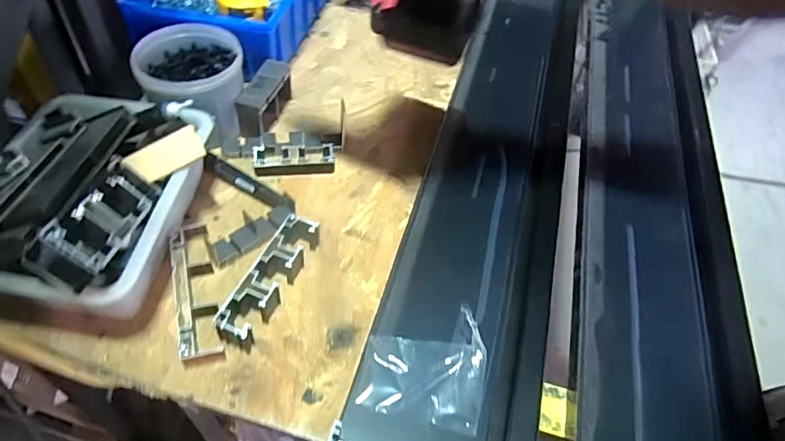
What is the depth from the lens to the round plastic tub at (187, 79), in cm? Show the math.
Opposite edges: (216, 26), (217, 143)
Real span across the view ≈ 13.4 cm
Span in the image = √((217 − 216)² + (143 − 26)²) = 117 px
Focal length ≈ 480 px
Distance = focal length × real span / span in the image = 480 × 13.4 / 117 = 55.0 cm
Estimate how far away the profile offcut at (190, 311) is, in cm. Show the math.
Opposite edges: (185, 225), (202, 360)
Real span across the view ≈ 12.5 cm
Span in the image = √((202 − 185)² + (360 − 225)²) = 136 px
Distance = focal length × real span / span in the image = 480 × 12.5 / 136 = 44.1 cm
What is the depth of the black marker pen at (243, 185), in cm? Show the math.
Opposite edges: (205, 159), (292, 210)
Real span across the view ≈ 11.0 cm
Span in the image = √((292 − 205)² + (210 − 159)²) = 101 px
Distance = focal length × real span / span in the image = 480 × 11.0 / 101 = 52.3 cm
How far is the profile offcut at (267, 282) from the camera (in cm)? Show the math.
Opposite edges: (307, 219), (224, 342)
Real span across the view ≈ 13.5 cm
Span in the image = √((307 − 224)² + (342 − 219)²) = 148 px
Distance = focal length × real span / span in the image = 480 × 13.5 / 148 = 43.8 cm
